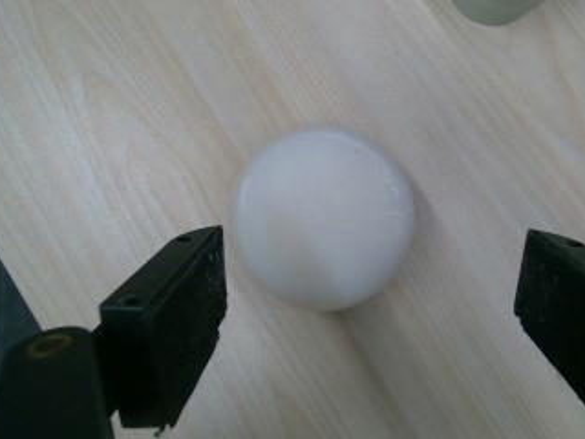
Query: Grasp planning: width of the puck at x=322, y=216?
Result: 6.1 centimeters
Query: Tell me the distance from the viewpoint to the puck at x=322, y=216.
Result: 13.2 centimeters
